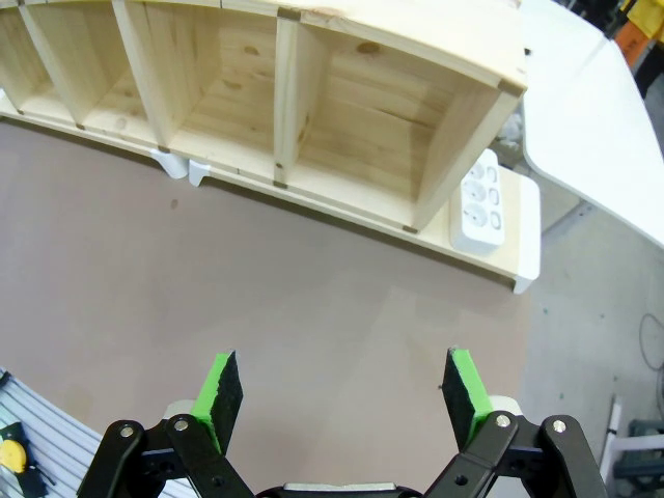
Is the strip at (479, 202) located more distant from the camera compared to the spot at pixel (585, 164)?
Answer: Nope.
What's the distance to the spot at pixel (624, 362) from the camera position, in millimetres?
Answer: 1544 mm.
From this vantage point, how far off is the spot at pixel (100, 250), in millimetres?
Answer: 498 mm.
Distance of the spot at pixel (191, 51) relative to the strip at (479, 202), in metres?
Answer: 0.466 m.
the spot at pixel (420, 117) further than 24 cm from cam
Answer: Yep.
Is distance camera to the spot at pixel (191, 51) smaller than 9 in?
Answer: Nope.
